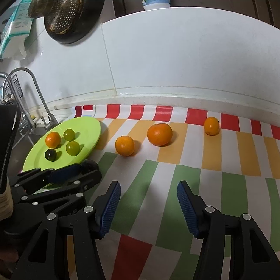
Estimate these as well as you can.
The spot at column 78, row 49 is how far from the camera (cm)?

~27.8 cm.

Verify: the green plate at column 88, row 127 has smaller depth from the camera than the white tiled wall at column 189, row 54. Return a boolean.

False

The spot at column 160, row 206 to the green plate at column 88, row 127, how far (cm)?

~23.6 cm.

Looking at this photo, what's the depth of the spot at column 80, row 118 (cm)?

~32.8 cm.

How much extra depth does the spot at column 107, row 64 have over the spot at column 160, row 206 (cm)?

~14.9 cm.

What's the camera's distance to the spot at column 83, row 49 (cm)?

~27.3 cm.

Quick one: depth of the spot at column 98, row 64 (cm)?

~29.6 cm.

